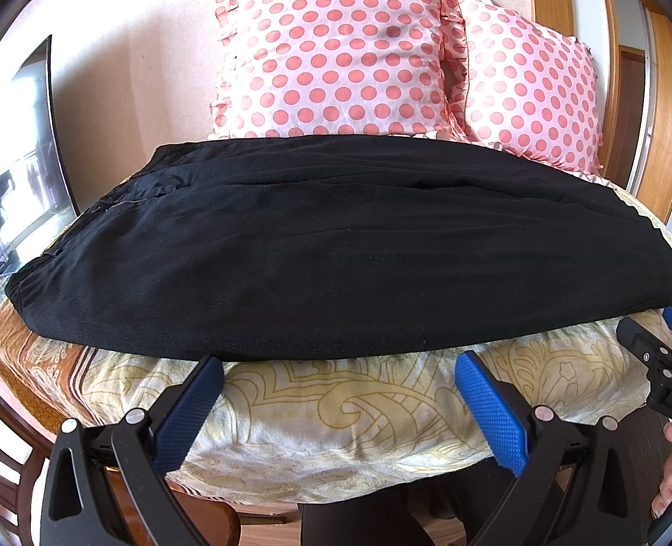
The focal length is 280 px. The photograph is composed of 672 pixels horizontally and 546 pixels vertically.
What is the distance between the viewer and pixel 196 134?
570mm

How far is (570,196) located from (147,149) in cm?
90.1

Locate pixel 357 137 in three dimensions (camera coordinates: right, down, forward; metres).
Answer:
(0.033, -0.216, 0.406)

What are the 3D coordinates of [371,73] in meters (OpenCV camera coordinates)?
(0.061, -0.357, 0.401)

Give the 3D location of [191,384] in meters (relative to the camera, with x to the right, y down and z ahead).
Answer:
(-0.051, 0.039, 0.084)

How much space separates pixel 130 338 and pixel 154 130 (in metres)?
0.704

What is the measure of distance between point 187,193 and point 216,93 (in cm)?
44.6

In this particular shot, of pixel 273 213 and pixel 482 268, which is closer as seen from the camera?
pixel 482 268

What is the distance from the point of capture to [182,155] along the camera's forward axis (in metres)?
0.424

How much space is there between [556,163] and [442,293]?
57.4 cm

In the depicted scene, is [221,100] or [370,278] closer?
[370,278]

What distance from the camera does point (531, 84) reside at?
1.164 feet

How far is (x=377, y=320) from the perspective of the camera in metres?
0.133

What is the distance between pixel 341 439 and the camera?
97 millimetres

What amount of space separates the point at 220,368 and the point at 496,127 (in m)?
0.589

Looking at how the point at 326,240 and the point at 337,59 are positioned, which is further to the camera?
the point at 337,59

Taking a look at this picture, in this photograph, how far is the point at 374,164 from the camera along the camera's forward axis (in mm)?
273

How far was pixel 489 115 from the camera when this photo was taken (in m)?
0.430

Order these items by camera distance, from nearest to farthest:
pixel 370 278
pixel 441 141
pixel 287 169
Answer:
pixel 370 278 → pixel 287 169 → pixel 441 141

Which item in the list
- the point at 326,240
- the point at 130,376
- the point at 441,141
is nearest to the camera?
the point at 130,376

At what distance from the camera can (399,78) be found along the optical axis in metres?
0.405

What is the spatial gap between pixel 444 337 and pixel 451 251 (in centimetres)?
7.9

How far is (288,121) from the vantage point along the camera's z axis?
441mm
